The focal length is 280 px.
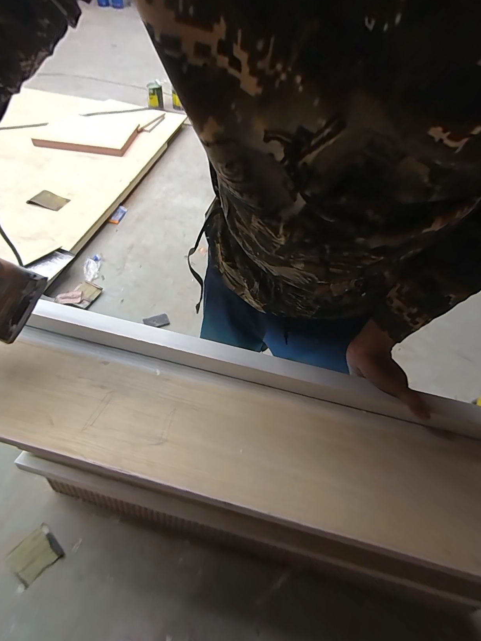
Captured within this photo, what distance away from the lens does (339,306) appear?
0.447 metres

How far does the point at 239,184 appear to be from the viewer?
24.5 cm

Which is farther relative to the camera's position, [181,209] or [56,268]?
[181,209]

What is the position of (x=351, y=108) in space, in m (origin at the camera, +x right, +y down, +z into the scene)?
(0.078, -0.151, 0.200)

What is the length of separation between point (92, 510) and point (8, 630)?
27.9 centimetres

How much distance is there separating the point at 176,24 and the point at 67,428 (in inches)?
15.45

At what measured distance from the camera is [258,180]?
0.248 metres

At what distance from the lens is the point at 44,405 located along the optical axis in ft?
1.142

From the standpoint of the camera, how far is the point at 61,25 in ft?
0.918

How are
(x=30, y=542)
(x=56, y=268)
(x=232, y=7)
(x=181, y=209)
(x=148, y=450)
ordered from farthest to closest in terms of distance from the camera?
(x=181, y=209)
(x=56, y=268)
(x=30, y=542)
(x=148, y=450)
(x=232, y=7)

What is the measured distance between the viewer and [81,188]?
5.404ft

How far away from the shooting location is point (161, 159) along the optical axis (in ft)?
6.735

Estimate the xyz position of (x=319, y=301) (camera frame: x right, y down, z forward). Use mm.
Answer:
(121, -31, 436)

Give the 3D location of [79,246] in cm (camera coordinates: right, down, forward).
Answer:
(-86.4, -40.0, 144.7)

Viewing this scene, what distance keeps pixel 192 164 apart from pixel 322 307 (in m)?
2.090

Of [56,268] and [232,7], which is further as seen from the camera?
[56,268]

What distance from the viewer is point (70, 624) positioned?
0.692 metres

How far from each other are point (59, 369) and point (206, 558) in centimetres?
78.9

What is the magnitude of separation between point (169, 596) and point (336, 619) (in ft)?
1.536

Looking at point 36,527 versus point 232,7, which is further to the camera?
point 36,527

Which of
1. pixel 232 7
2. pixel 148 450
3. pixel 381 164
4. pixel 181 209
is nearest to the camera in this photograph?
pixel 232 7

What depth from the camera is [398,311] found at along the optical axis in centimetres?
40.4

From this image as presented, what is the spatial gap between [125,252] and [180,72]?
150.1 centimetres
